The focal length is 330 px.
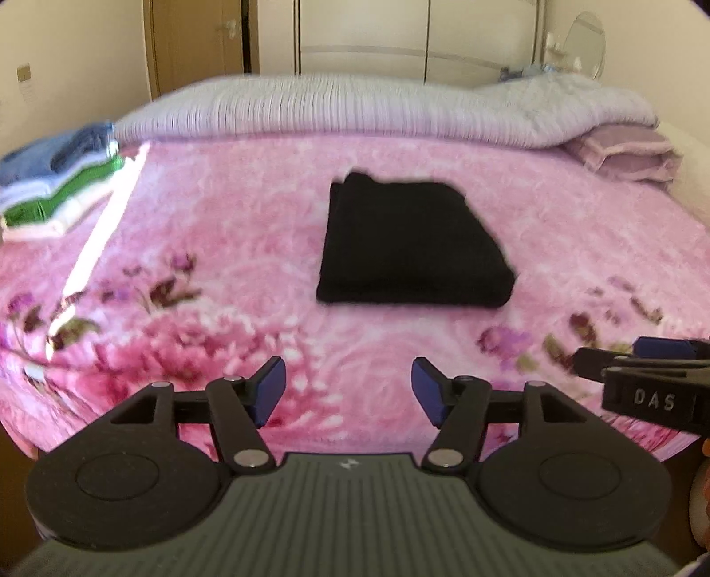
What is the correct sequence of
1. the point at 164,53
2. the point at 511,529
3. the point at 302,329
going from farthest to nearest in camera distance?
1. the point at 164,53
2. the point at 302,329
3. the point at 511,529

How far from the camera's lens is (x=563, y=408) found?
0.073 m

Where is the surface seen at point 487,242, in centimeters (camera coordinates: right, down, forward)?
(16.7, -5.0, 36.8)

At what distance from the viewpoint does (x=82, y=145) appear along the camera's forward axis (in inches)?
17.26

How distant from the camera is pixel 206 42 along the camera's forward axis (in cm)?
161.5

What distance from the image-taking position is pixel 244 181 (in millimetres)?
613

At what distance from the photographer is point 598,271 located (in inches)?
15.73

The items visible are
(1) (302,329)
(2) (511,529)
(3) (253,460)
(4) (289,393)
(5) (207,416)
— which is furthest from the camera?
(1) (302,329)

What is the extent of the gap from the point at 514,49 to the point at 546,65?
1.430ft

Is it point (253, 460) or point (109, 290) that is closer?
point (253, 460)

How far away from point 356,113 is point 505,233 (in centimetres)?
56.2

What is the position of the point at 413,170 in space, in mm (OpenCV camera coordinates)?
(143, -247, 681)

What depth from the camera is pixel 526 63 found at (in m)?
1.787

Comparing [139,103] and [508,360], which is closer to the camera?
[508,360]

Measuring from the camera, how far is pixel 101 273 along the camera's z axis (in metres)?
0.355

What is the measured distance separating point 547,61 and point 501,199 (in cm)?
200.2

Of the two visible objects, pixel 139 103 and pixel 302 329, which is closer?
pixel 302 329

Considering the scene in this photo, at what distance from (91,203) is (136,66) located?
2033 mm

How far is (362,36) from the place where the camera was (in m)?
1.747

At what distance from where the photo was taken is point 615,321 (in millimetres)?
317

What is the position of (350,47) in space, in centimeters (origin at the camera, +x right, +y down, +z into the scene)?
(1.9, -158.5, 180.5)

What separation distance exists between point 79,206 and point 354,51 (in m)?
2.038

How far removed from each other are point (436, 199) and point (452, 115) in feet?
1.778
